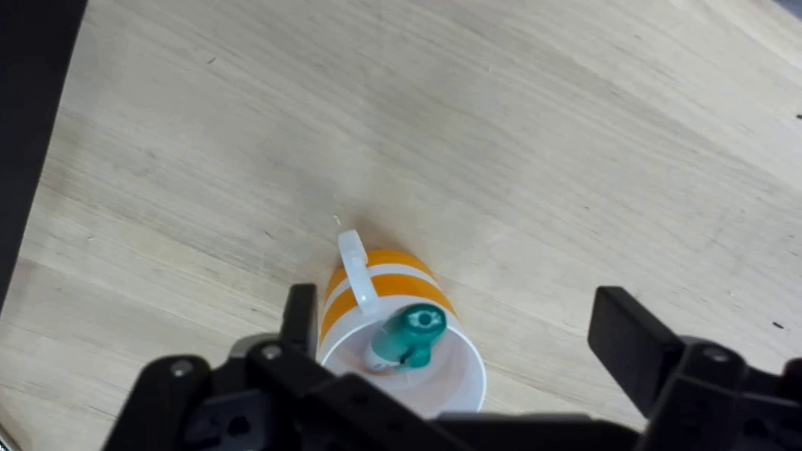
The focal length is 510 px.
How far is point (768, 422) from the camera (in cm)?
11.2
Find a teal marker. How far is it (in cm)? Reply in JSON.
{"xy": [399, 349], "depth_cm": 21.1}
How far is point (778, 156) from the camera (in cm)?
27.3
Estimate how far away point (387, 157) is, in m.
0.262
